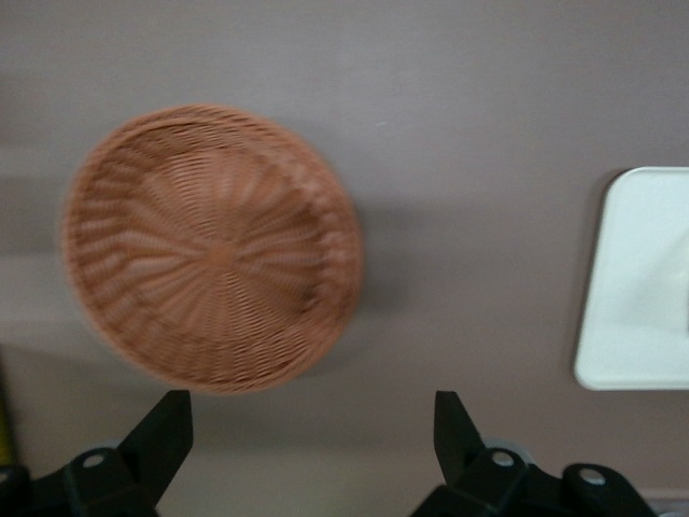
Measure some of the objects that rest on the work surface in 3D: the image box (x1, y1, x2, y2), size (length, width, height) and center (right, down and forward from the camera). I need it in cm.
1. brown wicker basket: [62, 104, 362, 393], [28.1, 28.1, 5.8], [-13.0, -0.4, 43.4] cm

